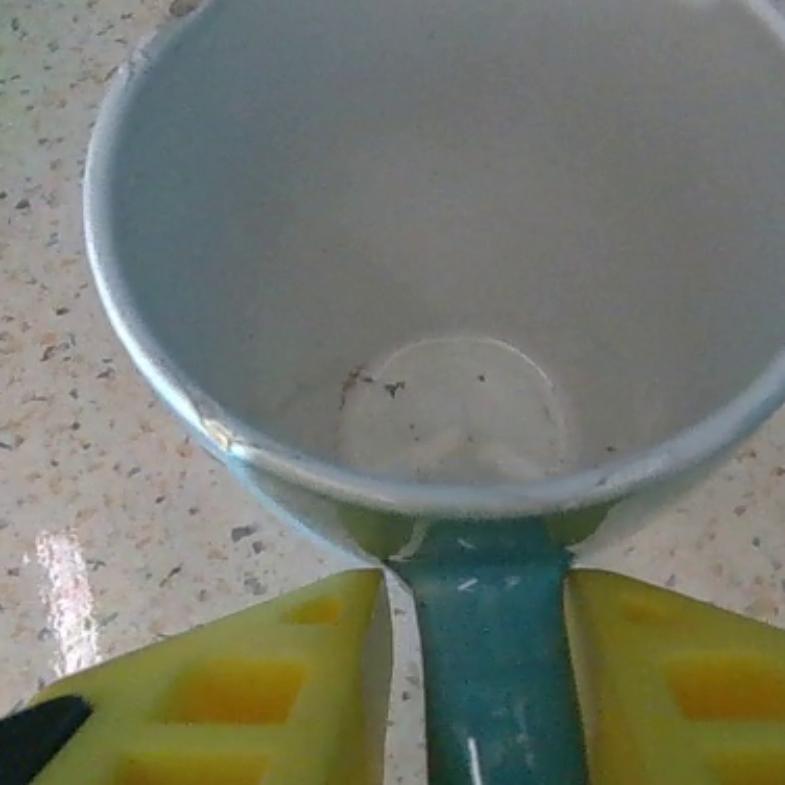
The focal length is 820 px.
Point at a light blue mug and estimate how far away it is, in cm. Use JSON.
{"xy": [472, 191], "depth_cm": 12.4}
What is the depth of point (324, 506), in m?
0.068
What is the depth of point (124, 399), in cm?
18.1
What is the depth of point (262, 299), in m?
0.110
